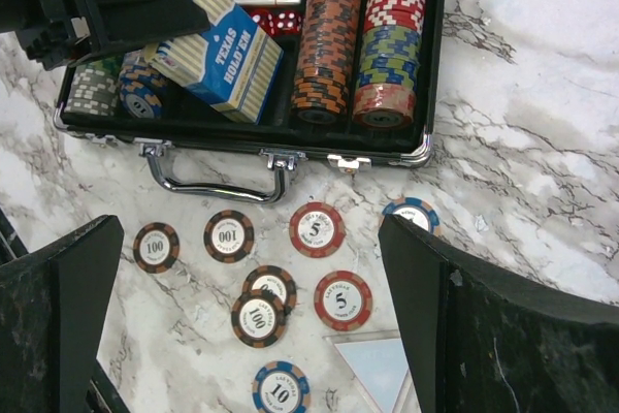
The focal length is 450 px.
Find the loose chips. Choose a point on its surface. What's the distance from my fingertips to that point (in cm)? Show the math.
Where the fingertips would meet: pixel (251, 224), depth ≈ 14.9 cm
Loose chips: pixel (316, 229), depth ≈ 32.1 cm
Ahead = object depth − fingertip depth = 32.1 − 14.9 = 17.2 cm
Right of the fingertips ≈ 4.0 cm
Down from the fingertips ≈ 2.5 cm
Total distance = √(ahead² + right² + down²) = √(17.2² + 4.0² + 2.5²) = 17.8 cm
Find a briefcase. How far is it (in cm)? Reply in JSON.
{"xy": [190, 129], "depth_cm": 32.9}
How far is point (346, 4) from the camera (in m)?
0.31
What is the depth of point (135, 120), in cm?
34.1
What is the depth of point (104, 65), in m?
0.36
